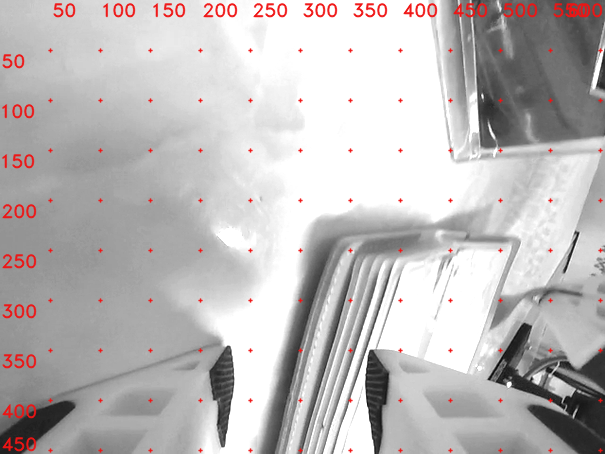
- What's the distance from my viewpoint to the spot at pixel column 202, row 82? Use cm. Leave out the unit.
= 6.5
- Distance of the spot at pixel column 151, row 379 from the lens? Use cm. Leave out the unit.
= 7.2
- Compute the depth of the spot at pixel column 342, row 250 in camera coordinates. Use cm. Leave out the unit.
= 10.6
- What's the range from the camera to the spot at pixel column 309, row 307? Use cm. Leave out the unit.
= 11.3
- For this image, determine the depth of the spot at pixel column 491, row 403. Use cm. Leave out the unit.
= 6.5
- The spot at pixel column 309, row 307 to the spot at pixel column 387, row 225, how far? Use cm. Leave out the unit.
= 4.1
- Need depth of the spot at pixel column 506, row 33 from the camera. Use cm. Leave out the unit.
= 11.3
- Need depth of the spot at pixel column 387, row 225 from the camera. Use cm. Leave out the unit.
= 13.1
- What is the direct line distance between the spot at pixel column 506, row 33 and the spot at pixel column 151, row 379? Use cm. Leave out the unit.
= 13.5
